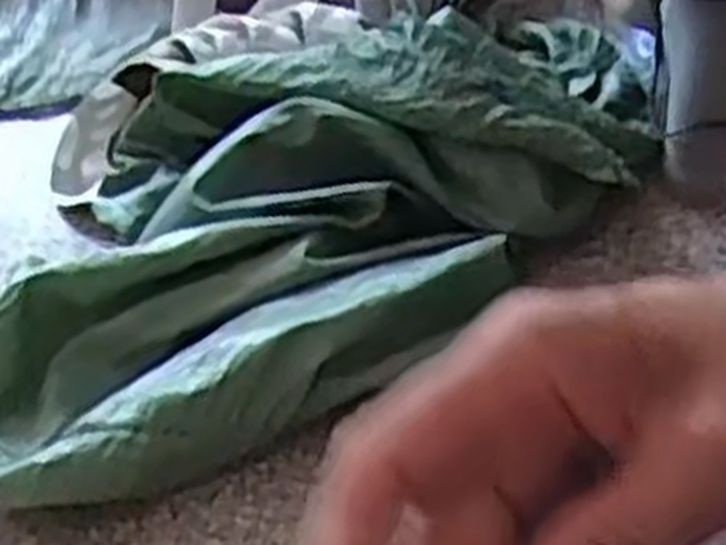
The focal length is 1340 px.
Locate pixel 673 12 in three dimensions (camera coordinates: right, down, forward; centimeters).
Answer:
(29.3, -24.5, 125.4)

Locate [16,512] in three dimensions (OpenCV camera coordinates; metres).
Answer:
(-0.294, 0.204, 1.158)

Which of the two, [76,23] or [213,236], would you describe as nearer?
[213,236]

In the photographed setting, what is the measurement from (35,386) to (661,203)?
614 mm

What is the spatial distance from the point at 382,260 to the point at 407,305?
103 millimetres

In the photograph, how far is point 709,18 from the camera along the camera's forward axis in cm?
125.3

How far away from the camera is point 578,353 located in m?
0.273

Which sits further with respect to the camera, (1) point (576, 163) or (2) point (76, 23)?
(2) point (76, 23)

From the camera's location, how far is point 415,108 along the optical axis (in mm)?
1256

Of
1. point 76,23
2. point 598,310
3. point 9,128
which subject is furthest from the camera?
point 76,23

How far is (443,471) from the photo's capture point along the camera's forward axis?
0.270 metres

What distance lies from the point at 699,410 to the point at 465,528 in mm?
53

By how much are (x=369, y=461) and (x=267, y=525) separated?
0.883m

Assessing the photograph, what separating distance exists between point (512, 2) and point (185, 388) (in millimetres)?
706

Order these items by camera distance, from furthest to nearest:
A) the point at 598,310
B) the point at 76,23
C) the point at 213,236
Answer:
the point at 76,23, the point at 213,236, the point at 598,310

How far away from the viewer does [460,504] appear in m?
0.274

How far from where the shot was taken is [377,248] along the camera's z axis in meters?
1.222

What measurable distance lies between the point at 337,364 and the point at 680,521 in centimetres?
87.6

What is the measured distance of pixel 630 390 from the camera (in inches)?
10.66

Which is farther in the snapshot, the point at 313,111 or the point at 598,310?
the point at 313,111

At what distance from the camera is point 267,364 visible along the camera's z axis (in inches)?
44.00

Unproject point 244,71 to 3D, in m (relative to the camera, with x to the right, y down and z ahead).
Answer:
(-0.115, -0.196, 1.314)

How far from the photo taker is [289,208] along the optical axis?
123.7 cm
